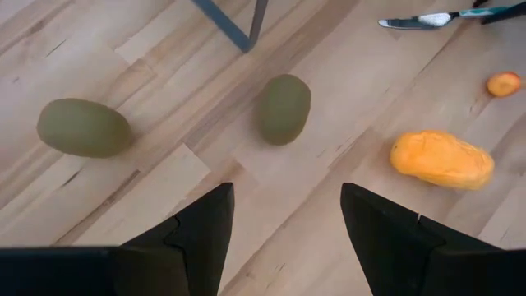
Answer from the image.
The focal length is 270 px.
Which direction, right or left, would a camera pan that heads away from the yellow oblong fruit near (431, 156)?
Left
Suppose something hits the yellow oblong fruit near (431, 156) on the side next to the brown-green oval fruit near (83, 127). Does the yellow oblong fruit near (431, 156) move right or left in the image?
Right
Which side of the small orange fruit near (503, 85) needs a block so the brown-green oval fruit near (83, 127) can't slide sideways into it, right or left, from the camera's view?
Left
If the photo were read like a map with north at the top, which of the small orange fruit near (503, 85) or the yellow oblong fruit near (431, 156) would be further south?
The yellow oblong fruit
